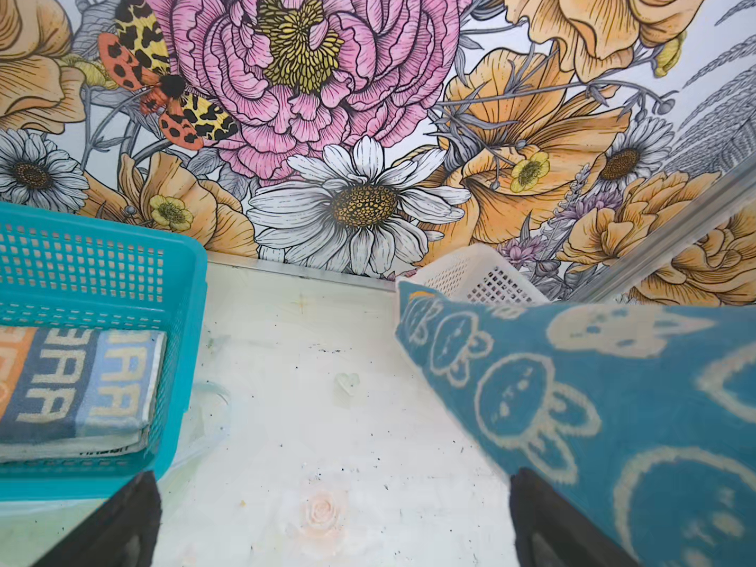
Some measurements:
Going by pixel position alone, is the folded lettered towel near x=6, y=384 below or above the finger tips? above
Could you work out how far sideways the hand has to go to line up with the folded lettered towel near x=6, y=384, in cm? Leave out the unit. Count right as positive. -31.9
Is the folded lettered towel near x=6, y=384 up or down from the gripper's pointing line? down
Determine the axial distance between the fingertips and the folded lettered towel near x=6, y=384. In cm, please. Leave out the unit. 21.5
